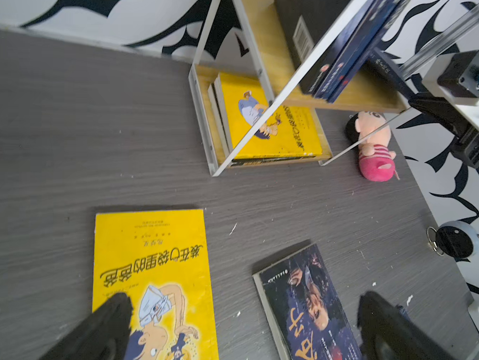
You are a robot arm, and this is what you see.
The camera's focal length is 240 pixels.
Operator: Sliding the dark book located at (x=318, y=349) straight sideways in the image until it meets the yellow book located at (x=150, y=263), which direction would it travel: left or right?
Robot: left
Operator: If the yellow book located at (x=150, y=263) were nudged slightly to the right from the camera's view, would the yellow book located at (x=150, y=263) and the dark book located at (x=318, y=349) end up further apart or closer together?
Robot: closer together
